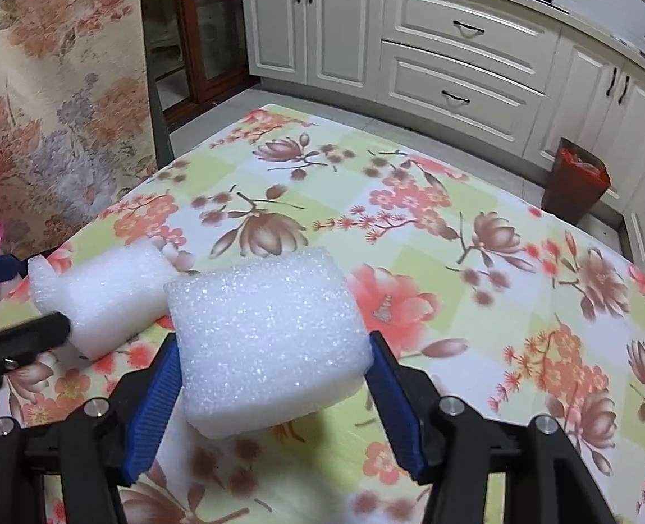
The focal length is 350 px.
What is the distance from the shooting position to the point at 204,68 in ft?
5.511

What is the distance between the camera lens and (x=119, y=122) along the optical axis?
0.471 metres

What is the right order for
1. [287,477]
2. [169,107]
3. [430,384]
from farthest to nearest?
1. [169,107]
2. [287,477]
3. [430,384]

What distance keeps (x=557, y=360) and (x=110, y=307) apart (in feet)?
0.962

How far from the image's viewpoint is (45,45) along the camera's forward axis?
0.286 meters

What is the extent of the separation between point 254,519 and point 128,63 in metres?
0.608

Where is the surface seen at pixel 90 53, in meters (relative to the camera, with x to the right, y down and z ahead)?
(-0.335, -0.315, 0.359)

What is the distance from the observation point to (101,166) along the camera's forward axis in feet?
1.555

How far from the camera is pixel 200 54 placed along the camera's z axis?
59.36 inches

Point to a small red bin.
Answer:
(576, 179)

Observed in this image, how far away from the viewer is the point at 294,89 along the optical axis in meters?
1.702

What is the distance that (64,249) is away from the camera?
0.237 metres

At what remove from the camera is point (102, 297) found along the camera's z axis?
16.6 centimetres

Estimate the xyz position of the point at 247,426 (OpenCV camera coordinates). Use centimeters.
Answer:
(-2.5, 5.8, 11.0)

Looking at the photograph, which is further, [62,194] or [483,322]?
[62,194]

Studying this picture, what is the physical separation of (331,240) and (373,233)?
3.4 cm

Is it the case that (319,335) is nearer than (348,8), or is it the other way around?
(319,335)

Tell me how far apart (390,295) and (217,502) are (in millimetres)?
164
